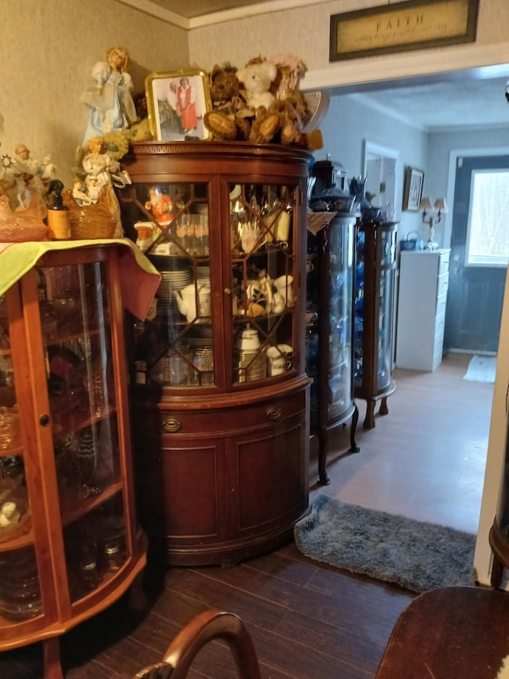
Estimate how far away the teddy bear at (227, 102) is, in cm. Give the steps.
Opposite edges: (223, 64), (231, 140)
True span ≈ 29.5 cm
Span in the image = √((231 - 223)² + (140 - 64)²) = 76 px
Focal length ≈ 540 px
Depth = focal length · true span / span in the image = 540 · 29.5 / 76 = 209.6 cm
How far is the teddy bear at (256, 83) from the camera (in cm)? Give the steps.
Opposite edges: (257, 57), (256, 109)
True span ≈ 20.3 cm
Span in the image = √((257 - 256)² + (109 - 57)²) = 52 px
Depth = focal length · true span / span in the image = 540 · 20.3 / 52 = 210.8 cm
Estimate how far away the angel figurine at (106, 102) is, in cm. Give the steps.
Opposite edges: (112, 48), (111, 132)
True span ≈ 31.3 cm
Span in the image = √((112 - 111)² + (132 - 48)²) = 84 px
Depth = focal length · true span / span in the image = 540 · 31.3 / 84 = 201.2 cm
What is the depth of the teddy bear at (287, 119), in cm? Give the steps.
Opposite edges: (248, 134), (322, 134)
True span ≈ 27.8 cm
Span in the image = 322 - 248 = 74 px
Depth = focal length · true span / span in the image = 540 · 27.8 / 74 = 202.9 cm
